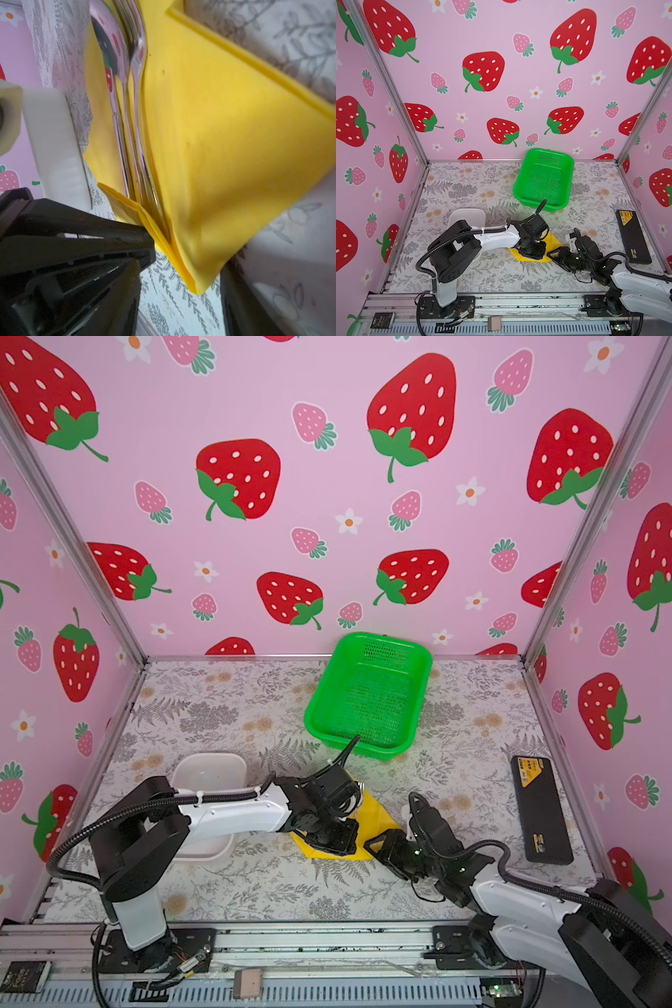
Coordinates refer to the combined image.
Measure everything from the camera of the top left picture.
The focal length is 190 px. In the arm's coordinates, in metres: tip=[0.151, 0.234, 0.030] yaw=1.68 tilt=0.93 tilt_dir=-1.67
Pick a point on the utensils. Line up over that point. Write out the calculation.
Utensils: pixel (138, 63)
Going straight down, the gripper lands at: (192, 261)
Offset right in the picture ≈ -0.054 m
Offset up in the picture ≈ 0.096 m
Picture right, in the arm's axes = (cos(yaw), sin(yaw)) = (cos(1.68), sin(1.68)) = (-0.109, 0.994)
Picture up, in the arm's axes = (-sin(yaw), cos(yaw)) = (-0.994, -0.109)
Move = offset right × picture right + offset up × picture up = -0.054 × (-0.109, 0.994) + 0.096 × (-0.994, -0.109) = (-0.090, -0.064) m
New position = tip + move = (0.151, 0.234) + (-0.090, -0.064) = (0.061, 0.170) m
Distance to move = √((-0.090)² + (-0.064)²) = 0.110 m
Lined up before moving (within 0.02 m)? 0.110 ≥ 0.02, so no
